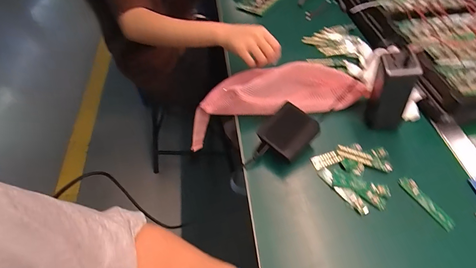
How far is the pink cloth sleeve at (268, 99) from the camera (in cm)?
56.7
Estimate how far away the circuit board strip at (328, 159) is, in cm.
47.4
